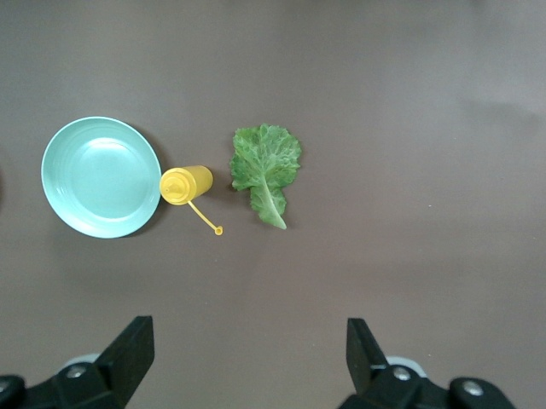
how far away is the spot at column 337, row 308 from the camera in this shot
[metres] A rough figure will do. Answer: Roughly 0.59 metres from the viewpoint.
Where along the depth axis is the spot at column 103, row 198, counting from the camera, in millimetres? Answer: 559 millimetres, roughly.
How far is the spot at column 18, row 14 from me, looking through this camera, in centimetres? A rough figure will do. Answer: I'd say 52 centimetres.
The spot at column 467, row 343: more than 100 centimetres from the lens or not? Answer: No
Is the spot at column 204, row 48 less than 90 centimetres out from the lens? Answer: Yes
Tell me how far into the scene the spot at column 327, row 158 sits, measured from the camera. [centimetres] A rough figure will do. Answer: It's 55 centimetres away.
